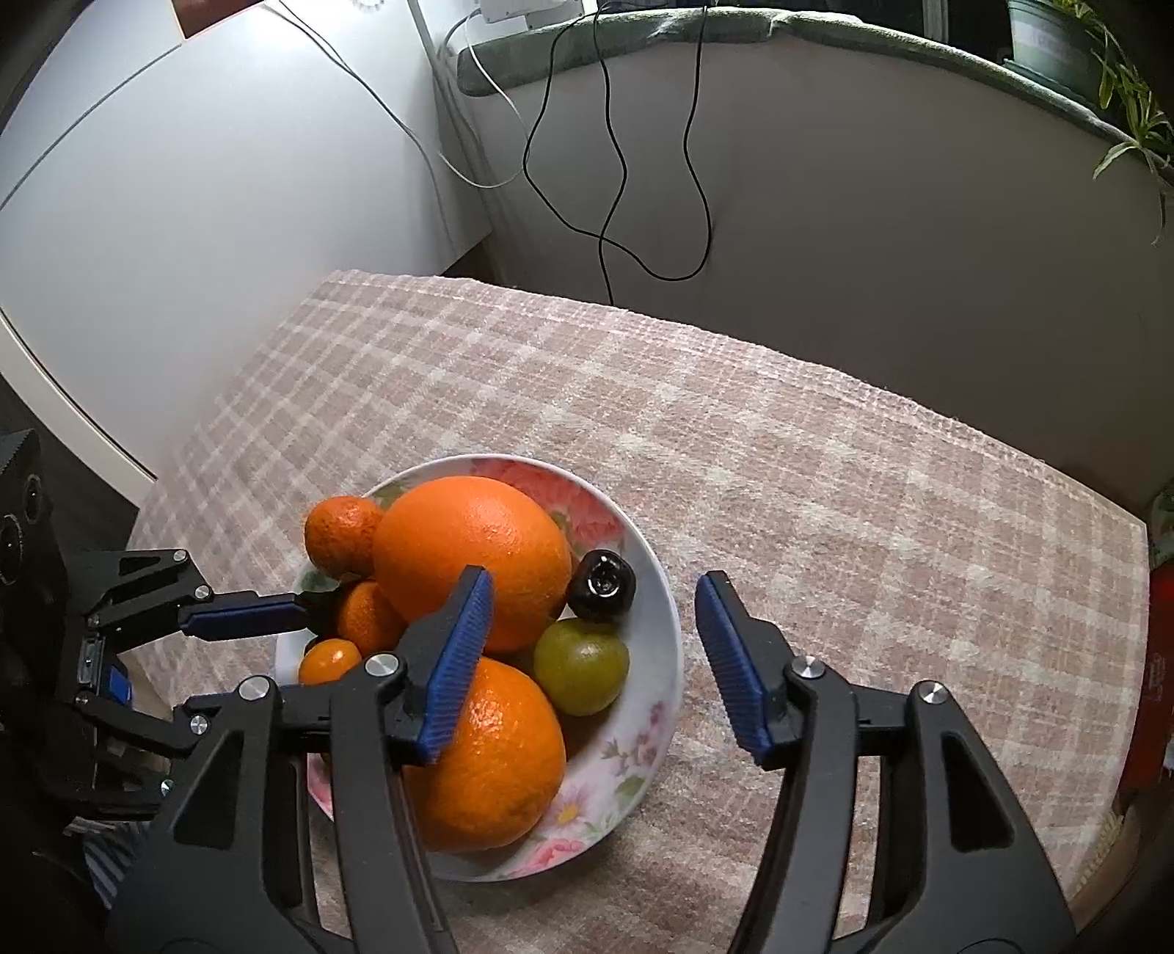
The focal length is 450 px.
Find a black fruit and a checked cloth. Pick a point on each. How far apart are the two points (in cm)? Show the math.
Black fruit: pixel (604, 585), depth ≈ 14.4 cm
Checked cloth: pixel (808, 456), depth ≈ 20.3 cm
Difference in the image plane ≈ 11.1 cm
Depth difference = 20.3 - 14.4 = 5.9 cm
Straight-line distance = √(difference in the image plane² + depth difference²) = √(11.1² + 5.9²) = 12.6 cm
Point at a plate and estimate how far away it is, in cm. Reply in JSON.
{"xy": [657, 588], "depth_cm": 15.1}
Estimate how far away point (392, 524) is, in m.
0.151
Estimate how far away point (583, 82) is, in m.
0.368
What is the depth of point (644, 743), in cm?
12.4
